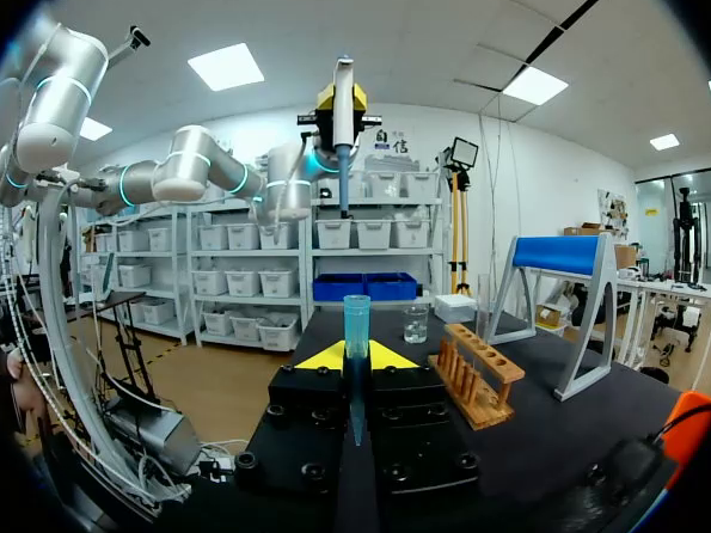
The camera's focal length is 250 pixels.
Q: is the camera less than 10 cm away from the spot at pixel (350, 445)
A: nope
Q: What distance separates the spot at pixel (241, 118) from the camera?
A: It's about 244 cm away.
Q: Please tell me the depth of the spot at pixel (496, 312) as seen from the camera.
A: About 54 cm from the camera.
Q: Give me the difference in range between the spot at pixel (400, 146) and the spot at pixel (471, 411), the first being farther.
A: It's 220 cm farther away.
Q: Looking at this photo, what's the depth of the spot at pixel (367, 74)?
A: Its depth is about 190 cm.
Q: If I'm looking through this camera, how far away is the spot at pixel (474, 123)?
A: Approximately 247 cm.
